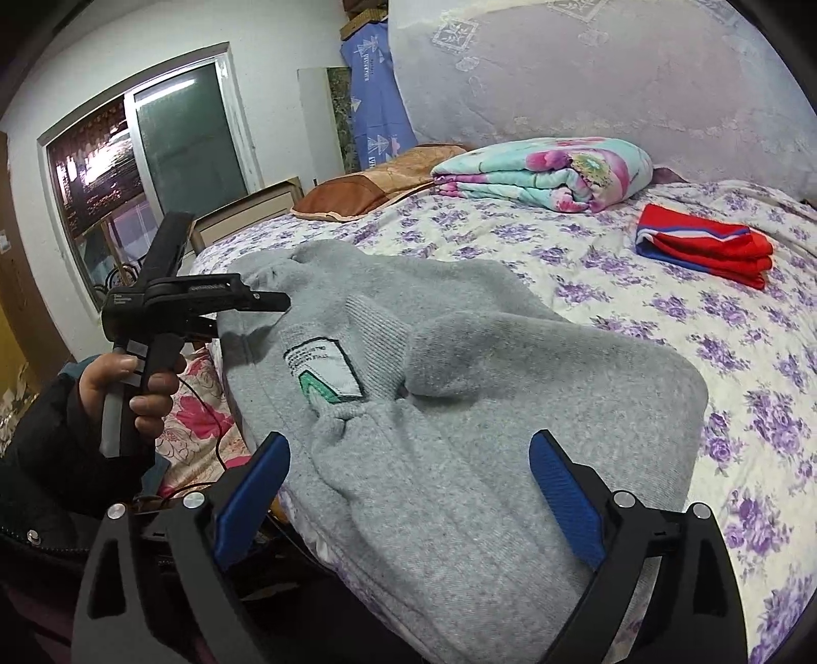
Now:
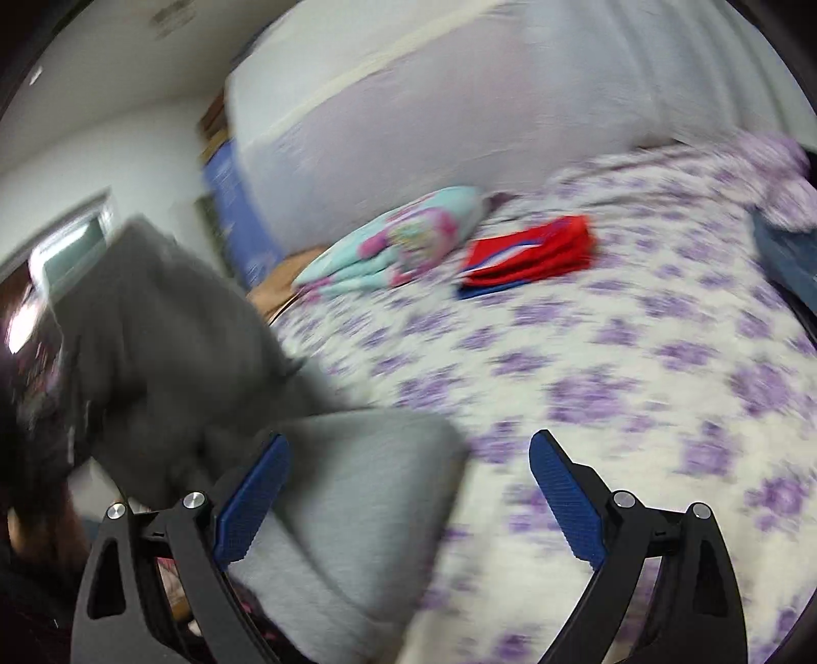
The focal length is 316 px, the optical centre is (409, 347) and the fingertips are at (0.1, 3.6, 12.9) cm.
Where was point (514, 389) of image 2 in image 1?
[721, 381]
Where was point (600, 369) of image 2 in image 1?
[784, 399]
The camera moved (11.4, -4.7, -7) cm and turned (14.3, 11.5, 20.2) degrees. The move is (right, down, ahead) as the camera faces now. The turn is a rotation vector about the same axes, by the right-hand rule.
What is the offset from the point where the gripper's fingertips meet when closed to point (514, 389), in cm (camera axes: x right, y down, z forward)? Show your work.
Same point in image 1: (721, 381)
Lens distortion: too large to triangulate
Depth by eye: about 26.4 cm
Right of the camera: about 9.2 cm
Down from the camera: about 3.7 cm
From the fingertips = (right, down, depth) - fingertips = (9.2, 3.7, 26.4) - (0.1, 3.6, 12.9) = (9.1, 0.1, 13.5) cm
Would the fingertips close on that exact spot? no
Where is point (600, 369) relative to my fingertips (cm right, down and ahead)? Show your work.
Same point in image 1: (784, 399)
Lens distortion: too large to triangulate
Depth by eye: about 23.2 cm
Right of the camera: about 16.2 cm
Down from the camera: about 1.8 cm
From the fingertips = (right, down, depth) - fingertips = (16.2, 1.8, 23.2) - (0.1, 3.6, 12.9) = (16.1, -1.8, 10.3) cm
Would the fingertips close on that exact spot? no
